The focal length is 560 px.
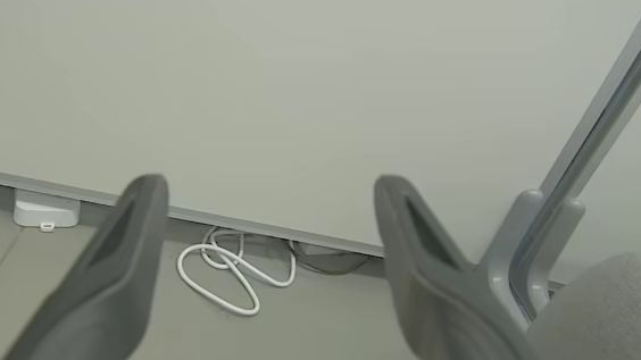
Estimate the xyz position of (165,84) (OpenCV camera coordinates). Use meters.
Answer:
(-0.202, -0.125, 0.712)

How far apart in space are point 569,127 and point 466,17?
0.802ft

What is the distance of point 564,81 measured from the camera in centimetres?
77.6

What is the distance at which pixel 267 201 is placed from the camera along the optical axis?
0.83m

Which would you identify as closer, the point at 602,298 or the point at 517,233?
the point at 602,298

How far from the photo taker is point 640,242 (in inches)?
37.61

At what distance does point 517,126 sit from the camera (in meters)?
0.81

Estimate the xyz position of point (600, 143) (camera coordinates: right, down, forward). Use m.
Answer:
(0.412, -0.054, 0.835)

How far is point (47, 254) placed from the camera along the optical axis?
75.9 centimetres

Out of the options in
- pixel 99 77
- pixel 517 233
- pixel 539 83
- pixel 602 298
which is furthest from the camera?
pixel 517 233

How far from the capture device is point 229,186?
0.81 meters

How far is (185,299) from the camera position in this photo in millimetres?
779

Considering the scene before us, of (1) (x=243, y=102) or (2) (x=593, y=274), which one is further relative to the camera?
(1) (x=243, y=102)

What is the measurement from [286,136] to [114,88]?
0.24 m

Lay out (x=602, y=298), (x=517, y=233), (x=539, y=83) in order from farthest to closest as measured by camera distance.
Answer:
(x=517, y=233) → (x=539, y=83) → (x=602, y=298)

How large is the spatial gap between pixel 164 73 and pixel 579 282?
1.816 ft

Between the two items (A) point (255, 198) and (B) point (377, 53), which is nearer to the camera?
(B) point (377, 53)

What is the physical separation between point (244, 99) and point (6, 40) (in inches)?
12.02

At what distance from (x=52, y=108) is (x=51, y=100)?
0.01 metres

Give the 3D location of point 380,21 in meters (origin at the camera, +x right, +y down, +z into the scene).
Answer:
(0.076, -0.201, 0.698)

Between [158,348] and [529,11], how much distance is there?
634 mm

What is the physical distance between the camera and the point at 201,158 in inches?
30.68

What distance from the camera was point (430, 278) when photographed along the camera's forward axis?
0.08 m
